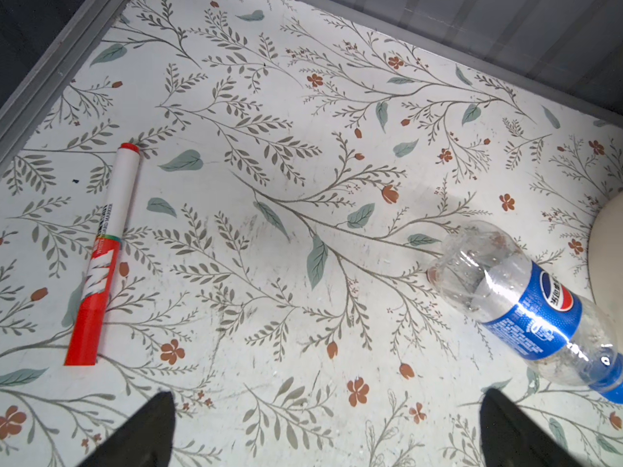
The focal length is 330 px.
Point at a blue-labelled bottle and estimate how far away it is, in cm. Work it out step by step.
Position in the image: (483, 275)
Edge pixels: (515, 351), (566, 288)
Span in the image = sqrt((566 - 515)**2 + (351 - 288)**2) = 81 px
Physical span ~ 5.3 cm
Distance = focal length * physical span / span in the image = 330 * 5.3 / 81 = 21.6 cm
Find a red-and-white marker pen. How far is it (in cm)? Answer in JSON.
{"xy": [83, 346], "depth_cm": 19.8}
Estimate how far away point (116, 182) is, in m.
0.233
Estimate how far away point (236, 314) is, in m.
0.233
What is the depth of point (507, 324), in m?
0.224
